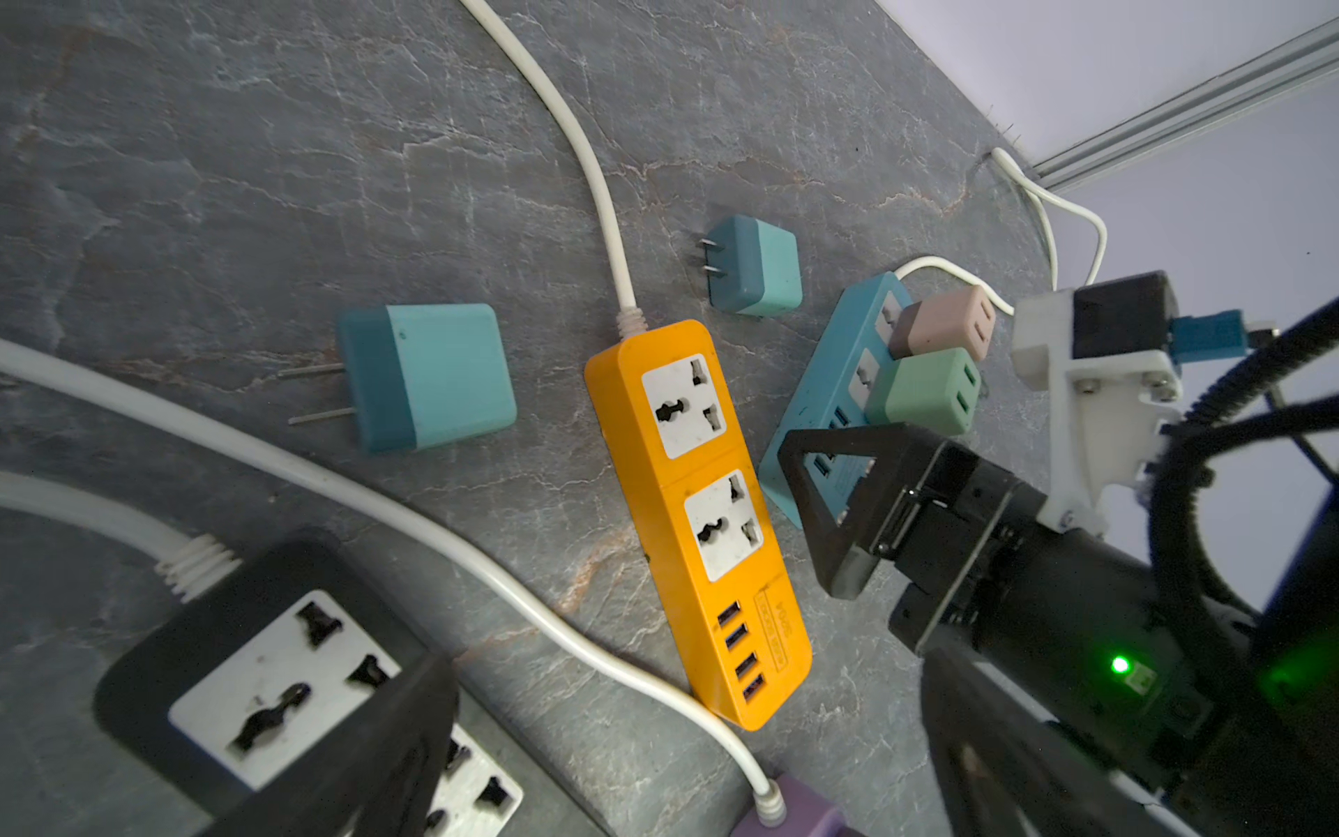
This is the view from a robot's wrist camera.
The breadth of the orange power strip near (653, 381) is about six centimetres.
Tip to tip, the orange power strip near (653, 381) measures about sixteen centimetres.
From the orange power strip near (653, 381) to the teal plug near (425, 361) it is eight centimetres.
Comparing the teal plug near (425, 361) with the blue power strip near (848, 358), the object at greater depth is the blue power strip.
